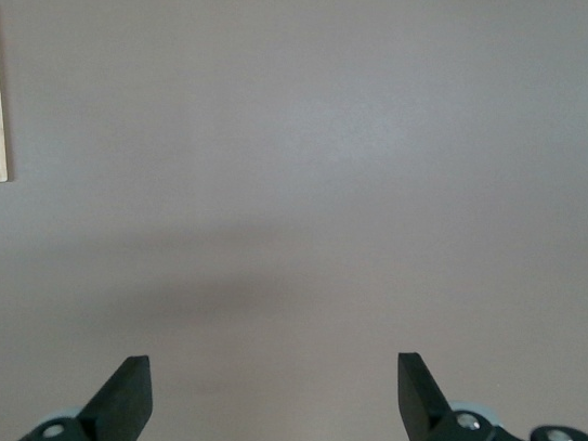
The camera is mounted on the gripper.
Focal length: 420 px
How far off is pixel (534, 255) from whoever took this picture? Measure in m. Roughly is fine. About 0.61 meters from the camera.
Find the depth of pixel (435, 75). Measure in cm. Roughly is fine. 58 centimeters from the camera.
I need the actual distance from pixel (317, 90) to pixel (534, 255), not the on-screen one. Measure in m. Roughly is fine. Looks like 0.40 meters.
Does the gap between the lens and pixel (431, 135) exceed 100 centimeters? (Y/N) N
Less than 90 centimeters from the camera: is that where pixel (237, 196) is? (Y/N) Y
